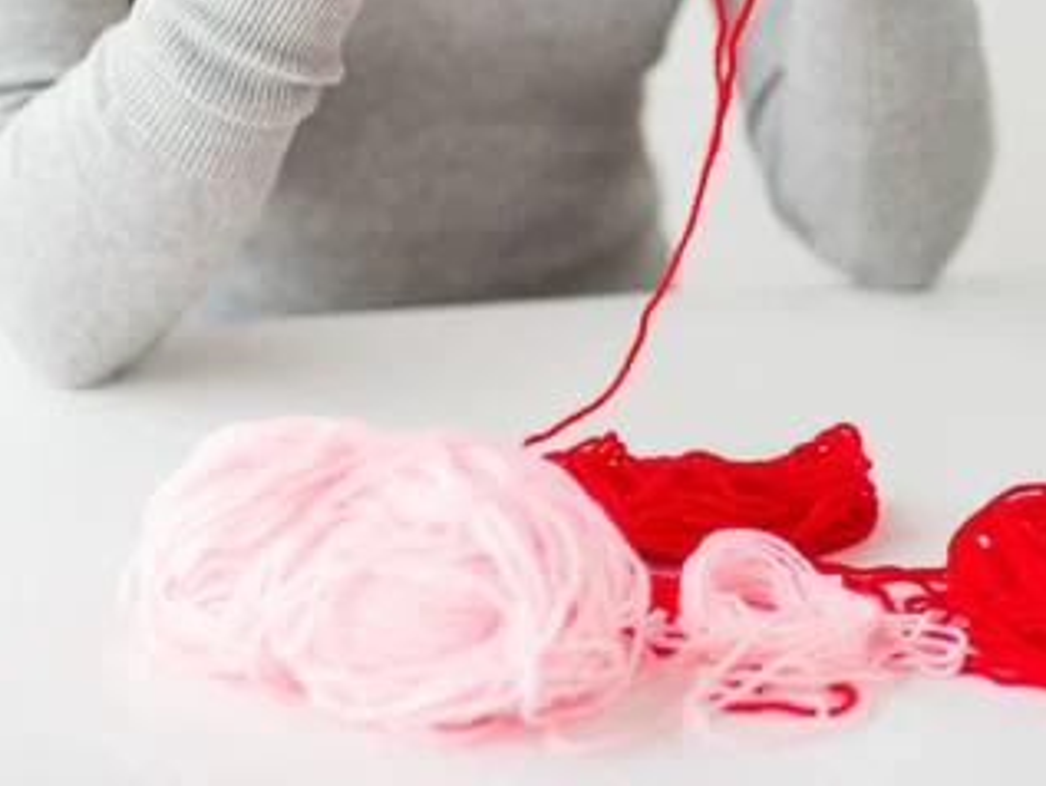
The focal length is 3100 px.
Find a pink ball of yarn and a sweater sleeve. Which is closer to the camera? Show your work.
Pink ball of yarn: at (391, 579), depth ≈ 97.2 cm
Sweater sleeve: at (47, 4), depth ≈ 129.8 cm
Depths: 97.2 < 129.8
Closer: pink ball of yarn
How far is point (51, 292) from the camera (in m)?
1.25
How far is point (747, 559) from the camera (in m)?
1.04
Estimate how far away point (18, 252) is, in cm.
126.2
